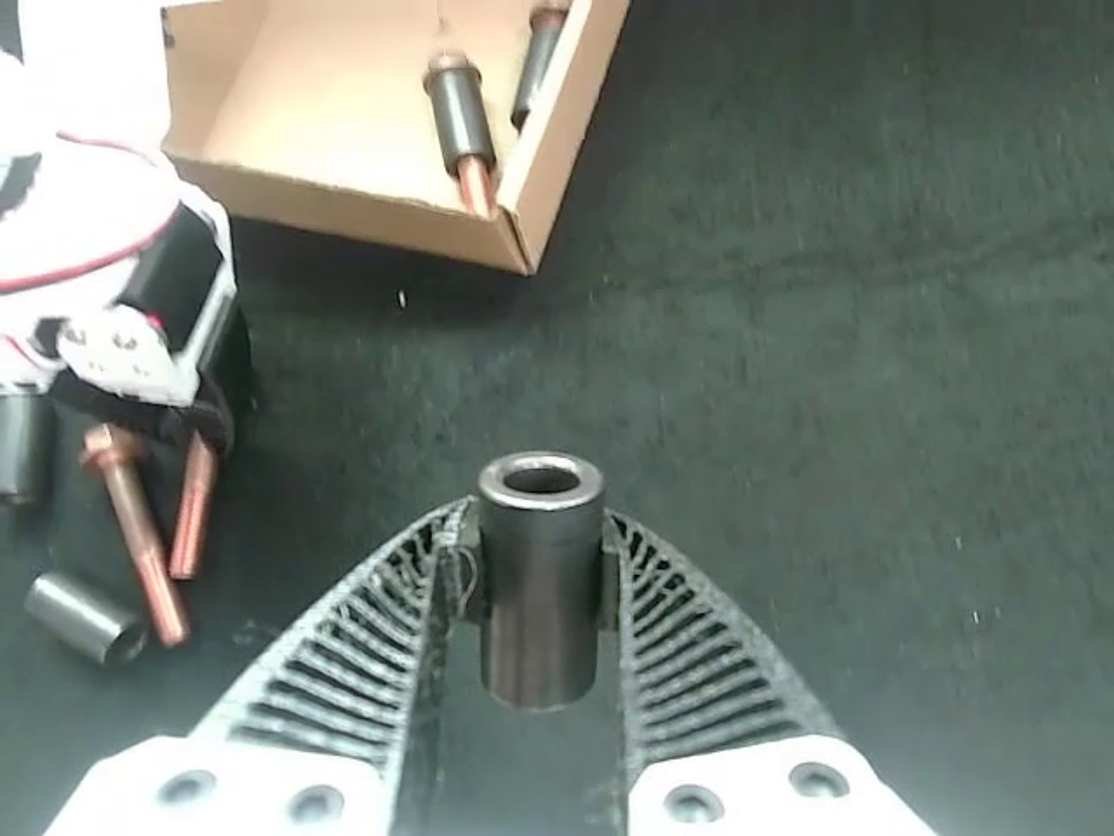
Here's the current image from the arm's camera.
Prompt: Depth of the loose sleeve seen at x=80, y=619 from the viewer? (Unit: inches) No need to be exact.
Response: 10 in

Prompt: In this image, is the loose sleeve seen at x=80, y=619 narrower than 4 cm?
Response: yes

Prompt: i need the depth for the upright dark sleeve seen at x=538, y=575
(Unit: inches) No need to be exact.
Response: 5 in

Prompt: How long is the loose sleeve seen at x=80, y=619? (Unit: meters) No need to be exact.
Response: 0.04 m

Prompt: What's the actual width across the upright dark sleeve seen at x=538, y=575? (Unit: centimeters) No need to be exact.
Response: 2 cm

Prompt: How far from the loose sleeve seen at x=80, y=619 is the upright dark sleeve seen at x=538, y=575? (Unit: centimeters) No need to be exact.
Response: 19 cm

